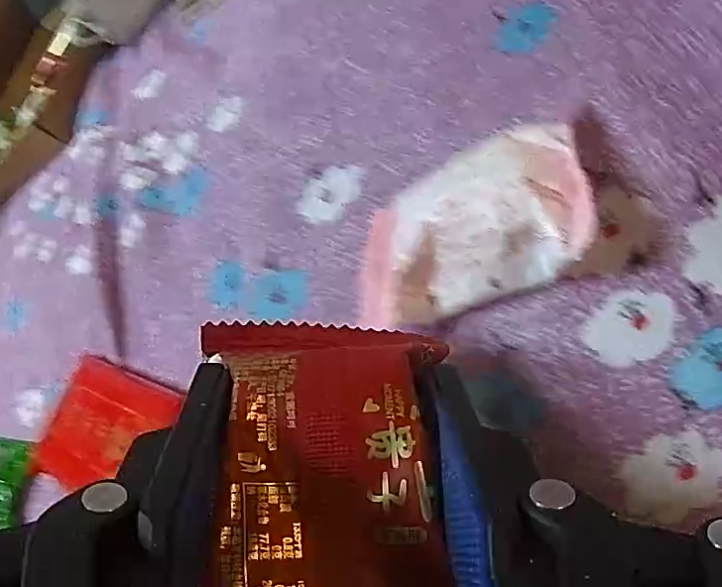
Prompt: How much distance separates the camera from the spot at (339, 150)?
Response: 0.216 meters

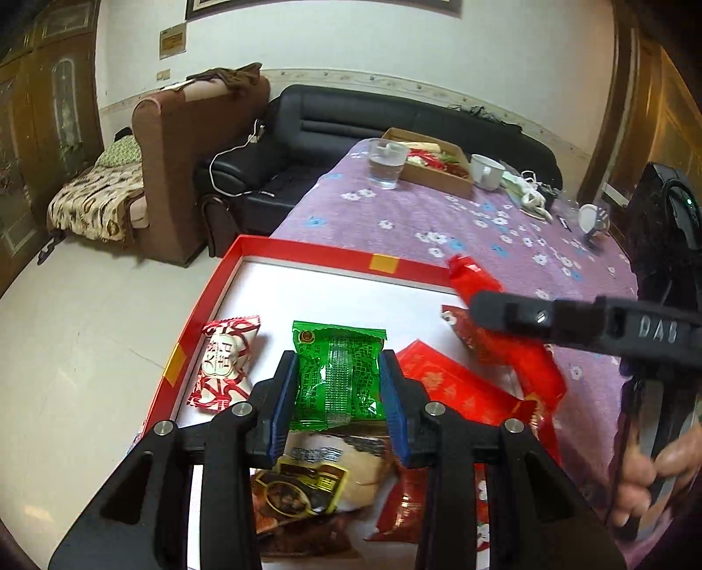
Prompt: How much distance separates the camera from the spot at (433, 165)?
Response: 0.538 meters

